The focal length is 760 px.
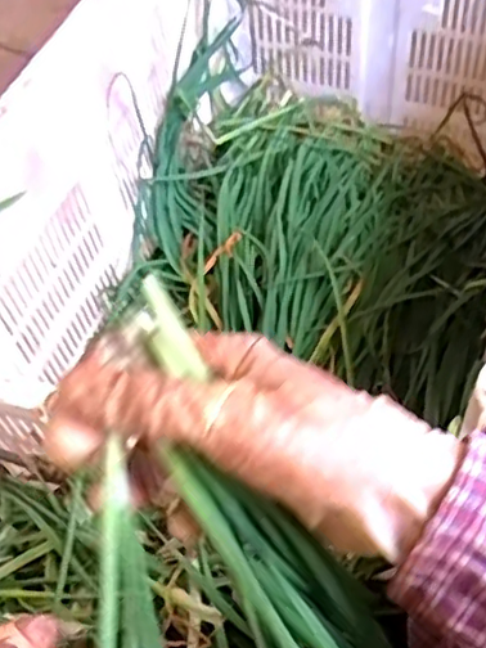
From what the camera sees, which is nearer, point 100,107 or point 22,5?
point 100,107

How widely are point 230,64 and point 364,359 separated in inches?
17.60

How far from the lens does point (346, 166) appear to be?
0.915 meters

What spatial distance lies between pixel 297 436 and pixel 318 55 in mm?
840

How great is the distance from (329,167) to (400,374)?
25.5 cm

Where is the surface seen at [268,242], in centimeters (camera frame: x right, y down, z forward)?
(3.1, -8.1, 85.6)

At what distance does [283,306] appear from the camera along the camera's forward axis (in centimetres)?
81.3

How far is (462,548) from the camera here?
23.5 cm

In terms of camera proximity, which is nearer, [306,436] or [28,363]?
[306,436]

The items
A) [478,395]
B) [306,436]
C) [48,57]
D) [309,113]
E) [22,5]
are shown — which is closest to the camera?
[306,436]

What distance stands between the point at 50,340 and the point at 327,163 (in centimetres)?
36.0

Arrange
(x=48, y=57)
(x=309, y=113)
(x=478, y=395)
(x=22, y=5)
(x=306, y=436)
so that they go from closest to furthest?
(x=306, y=436) → (x=478, y=395) → (x=48, y=57) → (x=309, y=113) → (x=22, y=5)

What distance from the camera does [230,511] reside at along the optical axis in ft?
0.899

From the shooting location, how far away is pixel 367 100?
1.014 m

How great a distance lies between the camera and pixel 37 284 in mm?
777

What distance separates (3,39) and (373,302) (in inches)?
36.33

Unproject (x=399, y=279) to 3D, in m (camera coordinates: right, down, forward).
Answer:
(0.170, -0.045, 0.834)

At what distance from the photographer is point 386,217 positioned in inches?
34.75

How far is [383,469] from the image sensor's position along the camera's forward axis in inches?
9.41

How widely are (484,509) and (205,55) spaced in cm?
84.5

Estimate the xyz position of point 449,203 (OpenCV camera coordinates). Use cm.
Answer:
(24.5, -13.7, 92.0)

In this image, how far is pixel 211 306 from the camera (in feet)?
2.804

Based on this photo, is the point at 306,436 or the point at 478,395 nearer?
the point at 306,436
